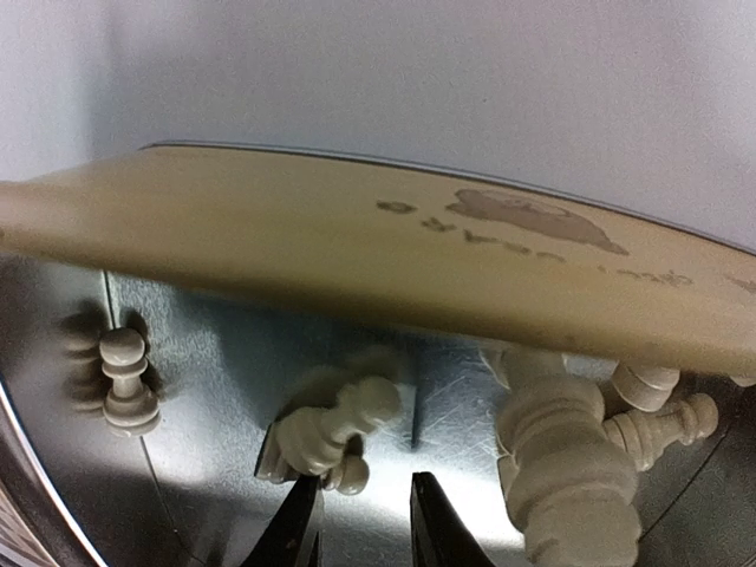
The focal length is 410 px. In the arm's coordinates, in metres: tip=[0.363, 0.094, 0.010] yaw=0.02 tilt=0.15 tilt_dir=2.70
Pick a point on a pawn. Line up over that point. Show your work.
Pawn: pixel (132, 414)
Spot straight below the gripper: (368, 484)
Gap right in the picture ≈ -0.062 m
Gap up in the picture ≈ 0.019 m
Picture right, in the arm's axes = (cos(yaw), sin(yaw)) = (cos(0.02), sin(0.02)) = (1.000, 0.020)
Picture up, in the arm's axes = (-sin(yaw), cos(yaw)) = (-0.020, 1.000)
Move = gap right * picture right + gap up * picture up = -0.062 * (1.000, 0.020) + 0.019 * (-0.020, 1.000) = (-0.062, 0.018) m
New position = tip + move = (0.363, 0.094) + (-0.062, 0.018) = (0.301, 0.112) m
Distance to move = sqrt((-0.062)^2 + 0.018^2) = 0.065 m
Lined up before the move (within 0.02 m)? 0.065 >= 0.02, so no
